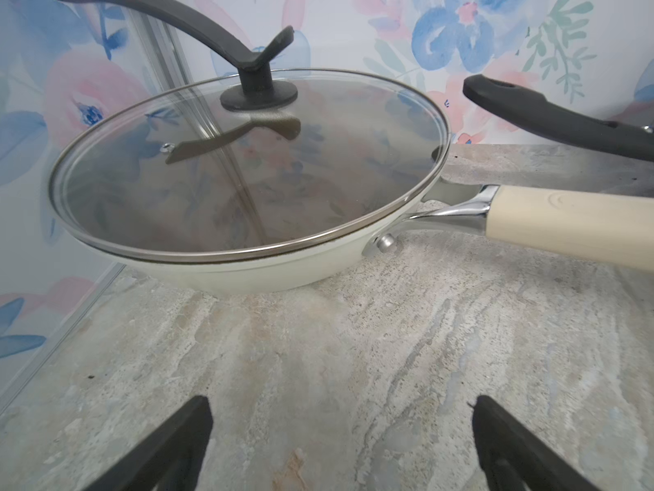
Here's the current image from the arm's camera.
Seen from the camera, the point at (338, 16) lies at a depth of 34.8 centimeters.
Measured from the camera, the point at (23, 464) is 16.7 centimeters away.
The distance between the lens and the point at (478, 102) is 19.1 centimeters.
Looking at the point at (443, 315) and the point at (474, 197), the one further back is the point at (443, 315).
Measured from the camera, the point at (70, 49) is 29.5 centimeters away.
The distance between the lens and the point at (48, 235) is 27.8 centimeters.
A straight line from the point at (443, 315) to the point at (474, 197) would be 9.1 centimeters long.
